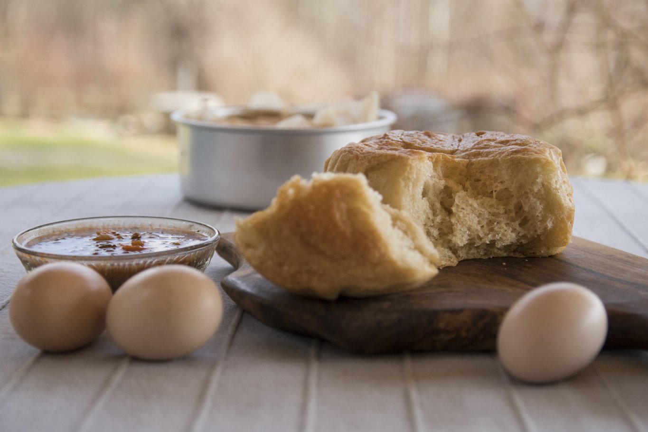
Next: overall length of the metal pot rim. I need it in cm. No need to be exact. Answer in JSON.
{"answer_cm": 19}
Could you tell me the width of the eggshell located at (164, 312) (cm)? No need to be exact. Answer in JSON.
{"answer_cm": 5}
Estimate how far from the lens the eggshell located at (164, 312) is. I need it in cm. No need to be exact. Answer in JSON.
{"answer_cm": 55}
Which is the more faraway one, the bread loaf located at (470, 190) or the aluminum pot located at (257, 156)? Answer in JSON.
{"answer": "aluminum pot"}
